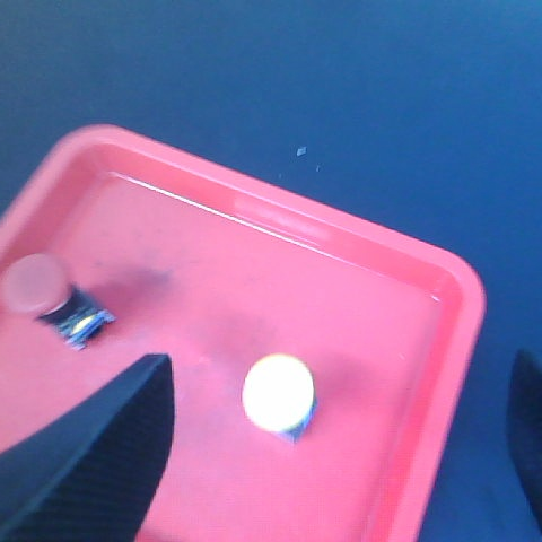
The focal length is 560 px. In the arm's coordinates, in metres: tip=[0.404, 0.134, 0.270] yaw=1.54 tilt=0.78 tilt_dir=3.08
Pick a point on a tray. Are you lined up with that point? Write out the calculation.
Tray: at (221, 270)
Spot straight below the gripper: (318, 461)
Error right in the image ≈ -0.077 m
Error up in the image ≈ 0.135 m
Image right, in the arm's axes = (cos(yaw), sin(yaw)) = (cos(1.54), sin(1.54)) = (0.031, 1.000)
Image up, in the arm's axes = (-sin(yaw), cos(yaw)) = (-1.000, 0.031)
Move = error right × image right + error up × image up = -0.077 × (0.031, 1.000) + 0.135 × (-1.000, 0.031) = (-0.137, -0.073) m
New position = tip + move = (0.404, 0.134) + (-0.137, -0.073) = (0.267, 0.061) m
Distance to move = √((-0.137)² + (-0.073)²) = 0.155 m
Lined up (within 0.02 m)? 0.155 ≥ 0.02, so no
